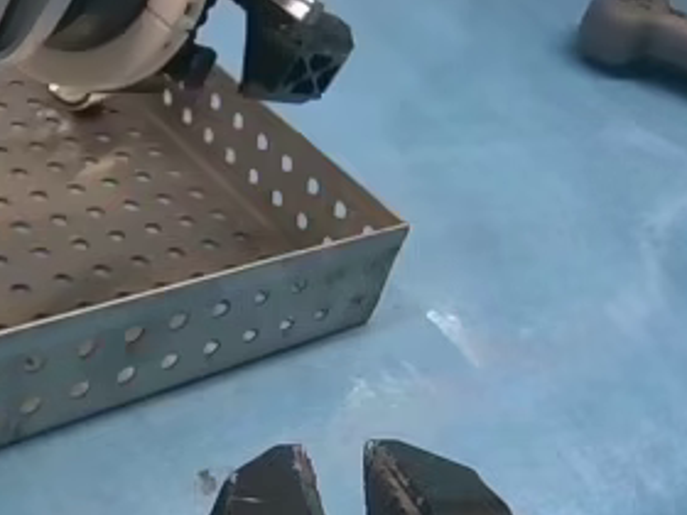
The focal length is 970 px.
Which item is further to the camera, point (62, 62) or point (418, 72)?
point (418, 72)

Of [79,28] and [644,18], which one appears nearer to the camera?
[79,28]

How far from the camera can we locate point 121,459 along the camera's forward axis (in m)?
0.262

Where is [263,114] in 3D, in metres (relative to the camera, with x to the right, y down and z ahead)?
(-0.030, -0.051, 0.359)

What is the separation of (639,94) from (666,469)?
328 millimetres

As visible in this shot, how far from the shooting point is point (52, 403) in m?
0.253

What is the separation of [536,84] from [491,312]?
23.5cm

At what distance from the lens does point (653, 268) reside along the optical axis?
1.458 ft

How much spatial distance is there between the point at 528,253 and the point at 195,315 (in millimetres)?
194

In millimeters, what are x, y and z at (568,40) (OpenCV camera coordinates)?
(138, -135, 649)

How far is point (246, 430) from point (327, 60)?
10.9 cm

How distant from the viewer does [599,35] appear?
0.614 meters

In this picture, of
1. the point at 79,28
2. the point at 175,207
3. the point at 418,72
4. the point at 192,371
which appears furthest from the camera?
the point at 418,72

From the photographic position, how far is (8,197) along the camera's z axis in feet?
1.089

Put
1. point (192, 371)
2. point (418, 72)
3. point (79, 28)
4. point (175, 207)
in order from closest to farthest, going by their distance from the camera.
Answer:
point (79, 28)
point (192, 371)
point (175, 207)
point (418, 72)

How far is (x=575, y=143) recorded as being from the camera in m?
0.527

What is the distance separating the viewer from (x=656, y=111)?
595 mm

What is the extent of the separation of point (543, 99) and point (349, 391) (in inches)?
11.76

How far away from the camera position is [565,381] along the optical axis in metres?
0.357

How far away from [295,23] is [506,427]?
0.150 m

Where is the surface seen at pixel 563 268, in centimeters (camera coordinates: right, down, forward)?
(9.0, 0.6, 42.2)

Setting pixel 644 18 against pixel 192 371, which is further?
pixel 644 18

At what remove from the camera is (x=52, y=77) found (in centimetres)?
24.7
